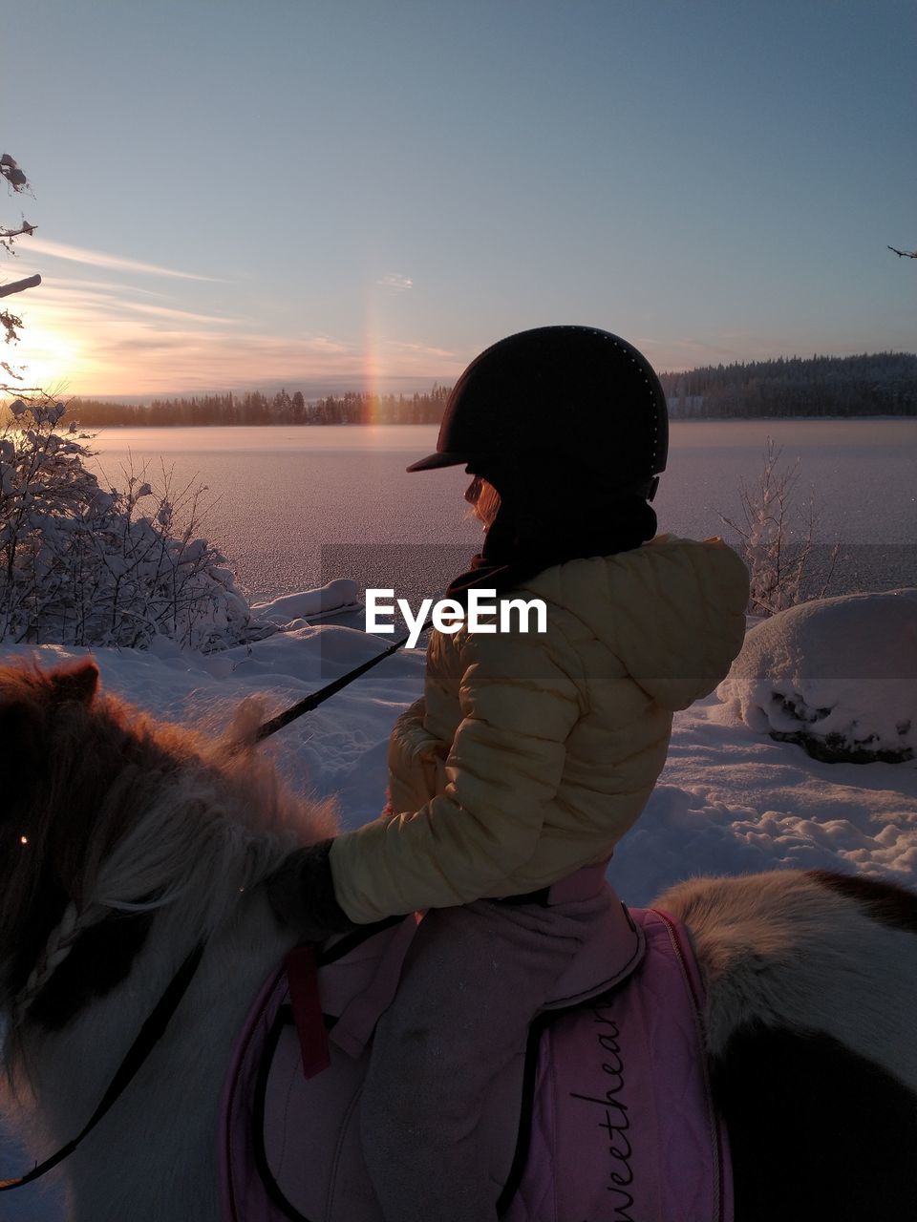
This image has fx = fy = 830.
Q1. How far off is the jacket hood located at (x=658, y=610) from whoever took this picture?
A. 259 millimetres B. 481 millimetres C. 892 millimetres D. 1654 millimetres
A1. C

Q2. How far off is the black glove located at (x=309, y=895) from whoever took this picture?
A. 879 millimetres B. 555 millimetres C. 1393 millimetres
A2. A

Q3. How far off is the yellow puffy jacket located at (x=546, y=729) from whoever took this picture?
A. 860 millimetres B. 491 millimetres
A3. A

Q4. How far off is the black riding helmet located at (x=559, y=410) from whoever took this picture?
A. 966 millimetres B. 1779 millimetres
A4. A

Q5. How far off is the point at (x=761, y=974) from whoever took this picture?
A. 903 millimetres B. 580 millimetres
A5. A

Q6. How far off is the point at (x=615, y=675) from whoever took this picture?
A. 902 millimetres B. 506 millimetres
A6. A

